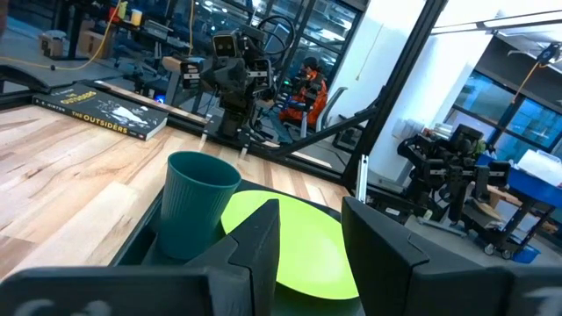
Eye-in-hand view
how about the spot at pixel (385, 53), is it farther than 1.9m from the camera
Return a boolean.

true

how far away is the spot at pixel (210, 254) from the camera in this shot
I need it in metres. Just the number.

0.06

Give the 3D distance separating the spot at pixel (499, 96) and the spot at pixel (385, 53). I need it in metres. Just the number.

1.88

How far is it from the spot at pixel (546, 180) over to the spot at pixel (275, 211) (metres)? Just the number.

4.54

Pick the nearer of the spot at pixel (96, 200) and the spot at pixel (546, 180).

spot at pixel (96, 200)

